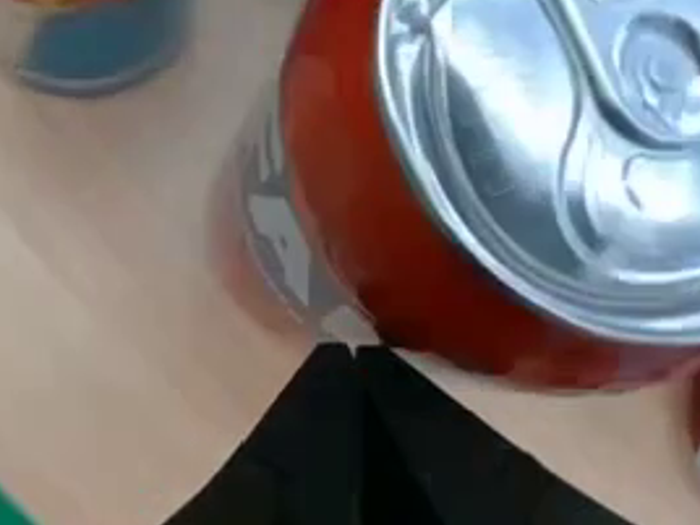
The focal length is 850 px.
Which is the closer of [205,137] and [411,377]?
[411,377]

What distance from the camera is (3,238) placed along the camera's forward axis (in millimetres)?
180

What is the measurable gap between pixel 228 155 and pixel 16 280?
55 millimetres

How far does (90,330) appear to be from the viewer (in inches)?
7.18

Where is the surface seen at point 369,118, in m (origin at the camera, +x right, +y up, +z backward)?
(0.002, 0.014, -0.085)

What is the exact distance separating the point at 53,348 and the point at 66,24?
0.239ft

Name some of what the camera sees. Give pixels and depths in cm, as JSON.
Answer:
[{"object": "red can", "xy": [604, 105], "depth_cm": 8.4}]

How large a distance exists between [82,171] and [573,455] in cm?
13.3

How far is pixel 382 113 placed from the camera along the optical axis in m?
0.083

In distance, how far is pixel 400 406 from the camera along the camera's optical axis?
86 mm

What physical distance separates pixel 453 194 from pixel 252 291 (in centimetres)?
11.5

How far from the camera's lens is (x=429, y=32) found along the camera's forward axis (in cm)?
8.3

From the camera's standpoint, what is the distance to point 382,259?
0.301ft

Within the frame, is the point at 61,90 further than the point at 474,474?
Yes

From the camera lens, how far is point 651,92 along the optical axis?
85 mm

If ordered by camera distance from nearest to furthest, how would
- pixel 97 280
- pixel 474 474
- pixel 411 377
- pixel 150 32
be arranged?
pixel 474 474, pixel 411 377, pixel 150 32, pixel 97 280

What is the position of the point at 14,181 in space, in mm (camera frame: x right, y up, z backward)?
(-74, 18, -182)

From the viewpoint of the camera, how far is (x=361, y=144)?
0.283 feet
